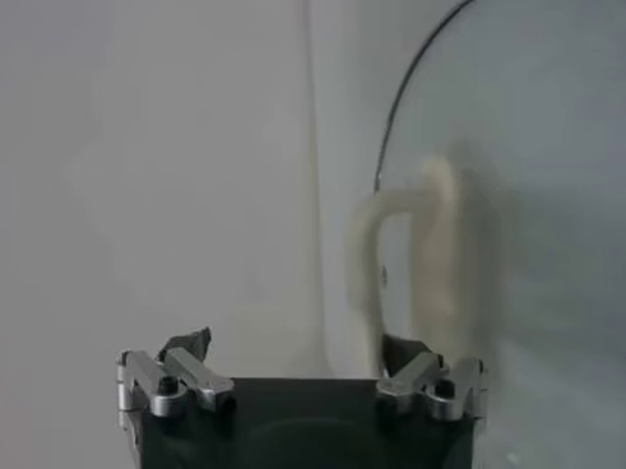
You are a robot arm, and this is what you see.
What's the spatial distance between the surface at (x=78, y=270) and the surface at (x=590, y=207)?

About 53.2 cm

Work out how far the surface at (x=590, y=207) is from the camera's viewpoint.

About 15.3 cm

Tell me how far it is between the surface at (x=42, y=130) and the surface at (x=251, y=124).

About 24.9 cm

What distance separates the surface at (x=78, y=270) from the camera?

About 50.6 cm

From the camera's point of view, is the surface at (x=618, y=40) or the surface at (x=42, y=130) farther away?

The surface at (x=42, y=130)

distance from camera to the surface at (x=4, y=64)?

About 44.9 cm

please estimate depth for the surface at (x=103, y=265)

About 51.1 cm

